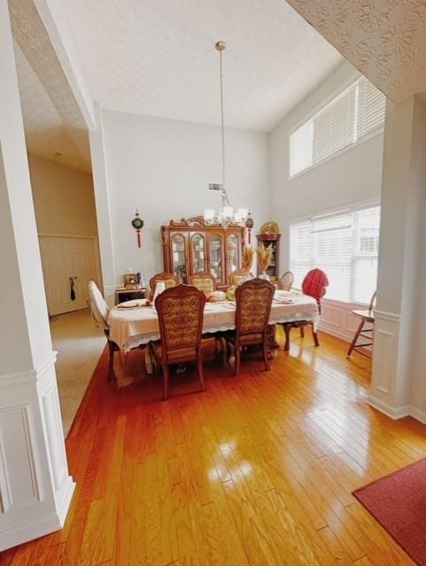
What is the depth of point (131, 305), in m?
2.936
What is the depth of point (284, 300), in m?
3.022
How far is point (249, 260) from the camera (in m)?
3.484
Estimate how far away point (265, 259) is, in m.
3.135
